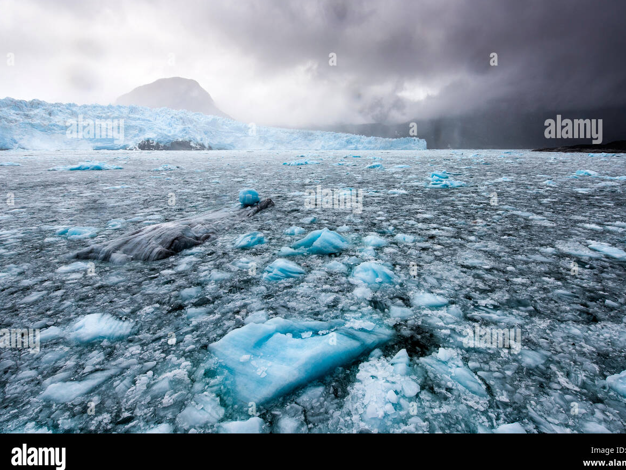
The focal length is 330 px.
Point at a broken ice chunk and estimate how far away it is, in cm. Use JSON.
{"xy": [289, 355], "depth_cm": 408.4}
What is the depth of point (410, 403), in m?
3.519
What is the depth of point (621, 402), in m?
3.491
